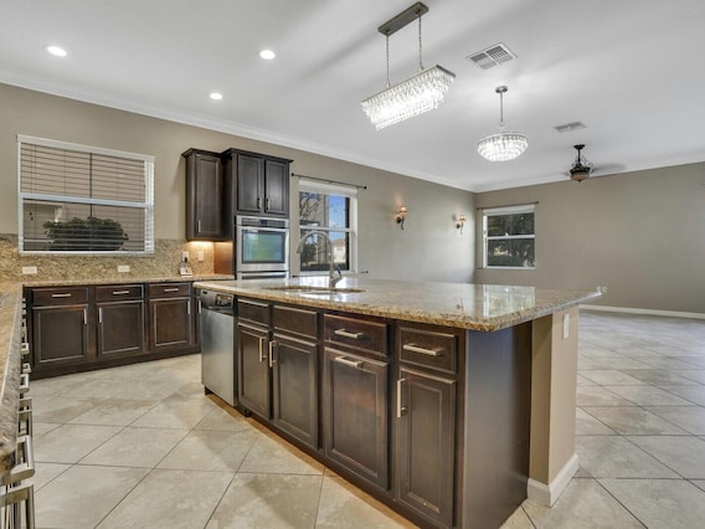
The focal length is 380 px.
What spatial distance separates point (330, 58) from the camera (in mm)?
3377

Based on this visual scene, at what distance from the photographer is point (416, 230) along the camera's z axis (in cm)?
784

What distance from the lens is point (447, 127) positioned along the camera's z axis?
518 cm

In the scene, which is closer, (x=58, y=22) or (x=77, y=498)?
(x=77, y=498)

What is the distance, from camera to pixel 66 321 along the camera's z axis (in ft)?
11.3

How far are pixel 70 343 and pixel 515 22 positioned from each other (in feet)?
15.4

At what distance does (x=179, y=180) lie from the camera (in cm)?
455

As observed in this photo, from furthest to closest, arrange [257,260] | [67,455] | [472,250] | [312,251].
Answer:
[472,250]
[312,251]
[257,260]
[67,455]

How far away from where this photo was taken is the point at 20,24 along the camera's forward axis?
9.21ft

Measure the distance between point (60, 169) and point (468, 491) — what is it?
15.2 feet

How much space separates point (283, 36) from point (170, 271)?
293cm

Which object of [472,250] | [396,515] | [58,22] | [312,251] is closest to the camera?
[396,515]

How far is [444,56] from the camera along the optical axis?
3361mm

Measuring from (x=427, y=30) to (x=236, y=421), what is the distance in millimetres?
3246

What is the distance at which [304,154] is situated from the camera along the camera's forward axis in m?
5.85

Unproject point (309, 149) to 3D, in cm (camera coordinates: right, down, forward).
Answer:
(-68, -180, 588)

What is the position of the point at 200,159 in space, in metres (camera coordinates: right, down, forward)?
(-1.84, -1.26, 4.47)

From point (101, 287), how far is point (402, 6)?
3604mm

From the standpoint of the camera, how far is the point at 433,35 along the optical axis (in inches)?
119

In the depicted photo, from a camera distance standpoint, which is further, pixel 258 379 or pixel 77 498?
pixel 258 379

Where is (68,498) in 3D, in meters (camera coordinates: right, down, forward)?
(-1.33, 1.10, 1.72)

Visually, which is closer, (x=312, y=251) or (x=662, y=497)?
(x=662, y=497)

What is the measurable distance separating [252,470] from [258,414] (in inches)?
17.8
